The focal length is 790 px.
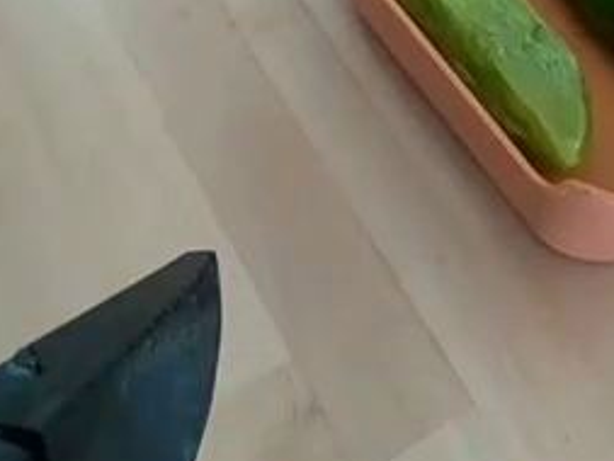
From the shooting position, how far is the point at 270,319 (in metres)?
0.296

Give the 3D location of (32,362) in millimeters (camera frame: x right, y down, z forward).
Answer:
(-25, 12, 78)

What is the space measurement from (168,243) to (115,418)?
0.779 ft

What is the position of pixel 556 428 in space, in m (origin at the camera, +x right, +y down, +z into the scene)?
(0.086, 0.068, 0.273)

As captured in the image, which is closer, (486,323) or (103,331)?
(103,331)

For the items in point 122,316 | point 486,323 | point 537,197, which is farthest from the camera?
point 486,323

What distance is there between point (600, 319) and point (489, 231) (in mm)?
52

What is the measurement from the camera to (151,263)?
308 millimetres

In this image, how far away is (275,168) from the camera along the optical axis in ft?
1.056

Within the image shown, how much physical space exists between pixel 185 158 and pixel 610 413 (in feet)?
0.617

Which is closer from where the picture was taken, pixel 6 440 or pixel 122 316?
pixel 6 440

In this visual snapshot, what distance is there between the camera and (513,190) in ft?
0.940

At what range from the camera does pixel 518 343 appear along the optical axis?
28.5 centimetres

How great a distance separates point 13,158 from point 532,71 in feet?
0.689

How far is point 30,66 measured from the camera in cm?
35.1

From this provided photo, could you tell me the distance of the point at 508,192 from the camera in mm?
292

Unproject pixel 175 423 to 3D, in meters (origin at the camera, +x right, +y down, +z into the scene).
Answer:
(-0.014, 0.021, 0.091)

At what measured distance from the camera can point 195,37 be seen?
353mm

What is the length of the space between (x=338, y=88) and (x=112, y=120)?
0.314 ft

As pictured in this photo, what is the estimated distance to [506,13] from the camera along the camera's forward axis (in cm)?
29.4

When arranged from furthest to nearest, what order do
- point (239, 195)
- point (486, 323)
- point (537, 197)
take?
point (239, 195), point (486, 323), point (537, 197)

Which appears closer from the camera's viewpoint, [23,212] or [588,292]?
[588,292]

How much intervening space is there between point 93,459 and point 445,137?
26.8 cm
